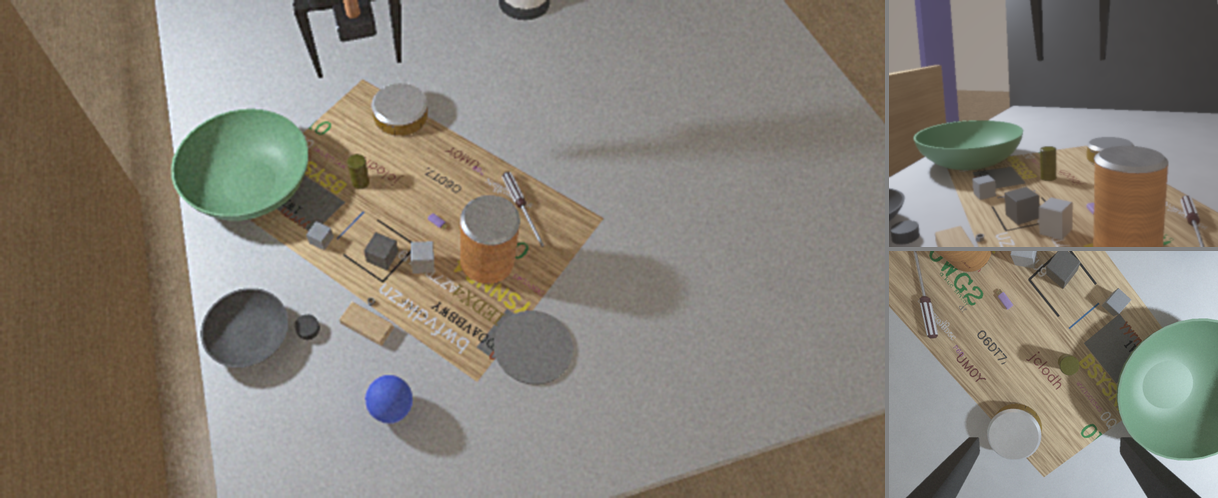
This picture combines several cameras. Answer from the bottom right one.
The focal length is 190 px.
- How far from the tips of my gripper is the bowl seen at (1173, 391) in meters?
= 0.270
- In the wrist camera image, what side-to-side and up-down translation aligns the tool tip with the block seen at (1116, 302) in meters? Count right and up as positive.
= 0.097, 0.122
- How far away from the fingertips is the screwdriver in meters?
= 0.283
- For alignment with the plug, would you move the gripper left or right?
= left
